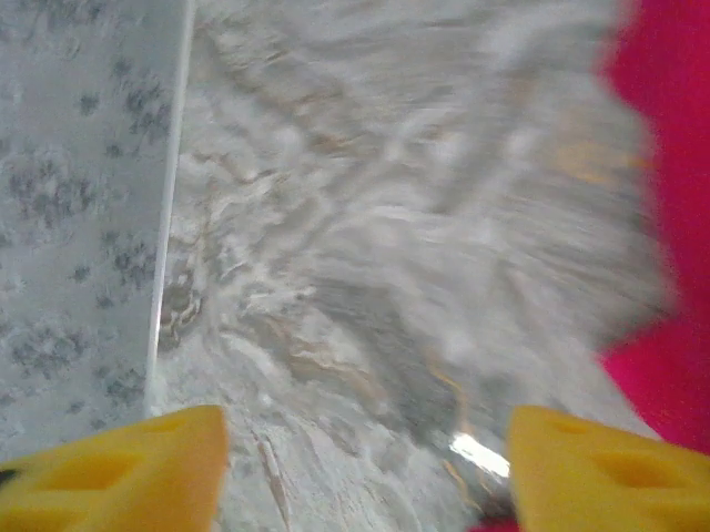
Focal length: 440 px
[INFO] the shirt near <666, 101> distance from lens: 4.6 in.
[INFO] point <495, 323> observed depth: 6.1 in.
[INFO] depth to point <619, 224>: 5.1 in.
[INFO] farther object (point <130, 42> | point <586, 398>): Point <130, 42>.
[INFO] estimated depth of point <651, 335>: 5.0 in.
